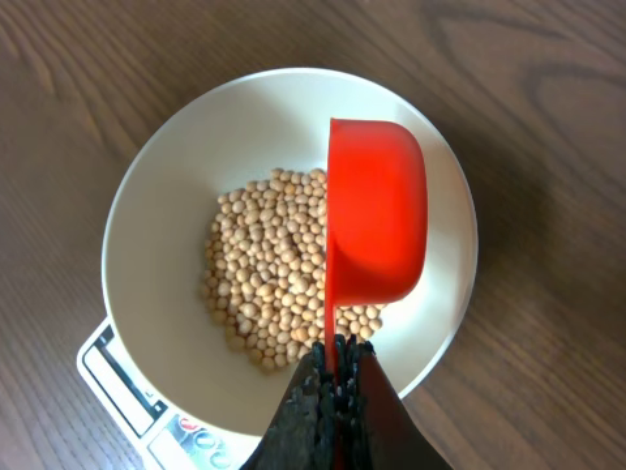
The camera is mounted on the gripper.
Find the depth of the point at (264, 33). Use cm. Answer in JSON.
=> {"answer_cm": 34.2}
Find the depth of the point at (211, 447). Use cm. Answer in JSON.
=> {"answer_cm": 24.9}
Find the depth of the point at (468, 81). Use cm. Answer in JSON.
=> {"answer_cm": 30.1}
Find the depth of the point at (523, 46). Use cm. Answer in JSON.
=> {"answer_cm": 30.0}
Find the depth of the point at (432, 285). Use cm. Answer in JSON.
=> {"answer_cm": 20.1}
